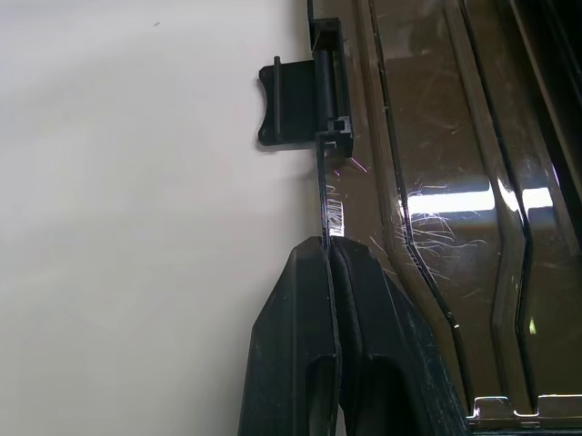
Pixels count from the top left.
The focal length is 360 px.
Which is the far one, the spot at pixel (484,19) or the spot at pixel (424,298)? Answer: spot at pixel (484,19)
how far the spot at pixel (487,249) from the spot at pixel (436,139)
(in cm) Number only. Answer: 3.9
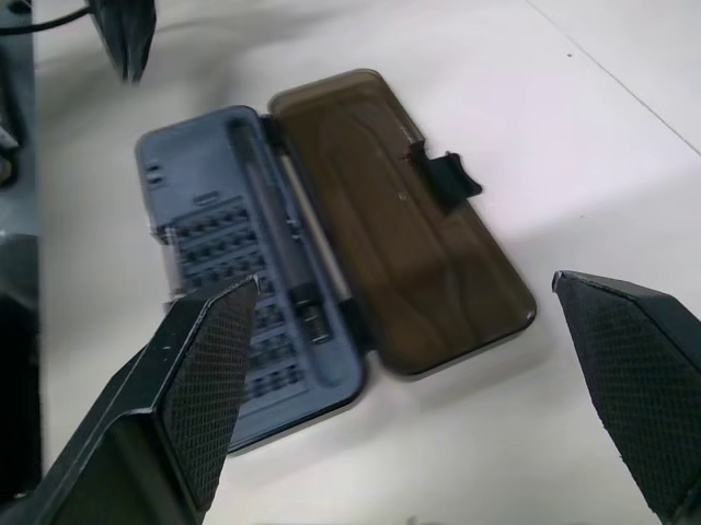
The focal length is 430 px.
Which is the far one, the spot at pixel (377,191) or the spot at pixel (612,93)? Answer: spot at pixel (612,93)
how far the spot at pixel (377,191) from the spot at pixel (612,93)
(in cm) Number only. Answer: 20.0
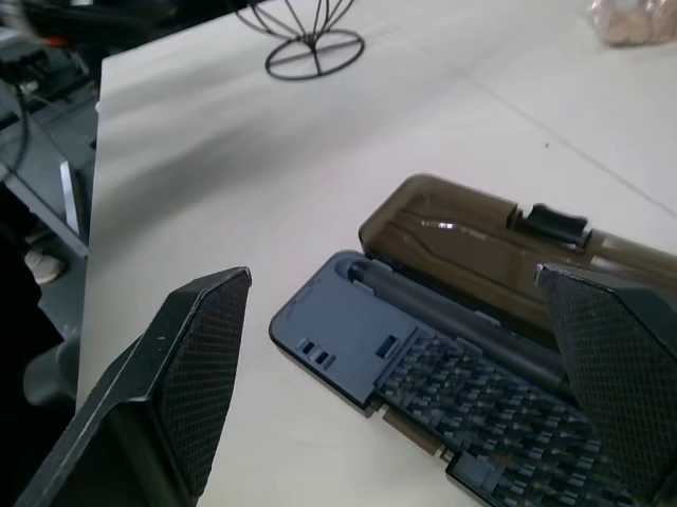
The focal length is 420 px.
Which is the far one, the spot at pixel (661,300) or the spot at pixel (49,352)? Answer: spot at pixel (49,352)
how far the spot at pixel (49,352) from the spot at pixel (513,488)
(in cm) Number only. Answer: 46.1
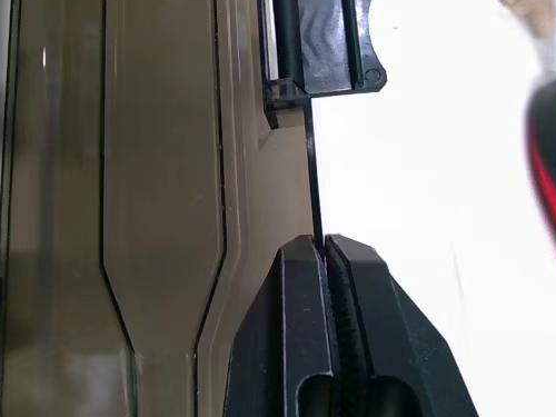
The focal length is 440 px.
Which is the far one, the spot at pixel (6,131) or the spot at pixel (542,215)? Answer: spot at pixel (542,215)
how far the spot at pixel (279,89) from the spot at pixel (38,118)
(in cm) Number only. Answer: 8.3
